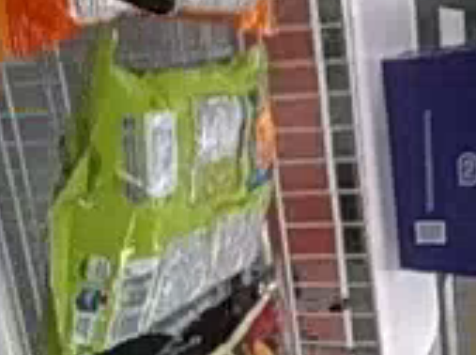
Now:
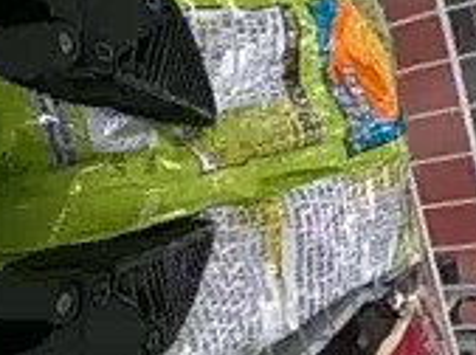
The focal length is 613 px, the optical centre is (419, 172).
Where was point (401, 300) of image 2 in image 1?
[263, 287]
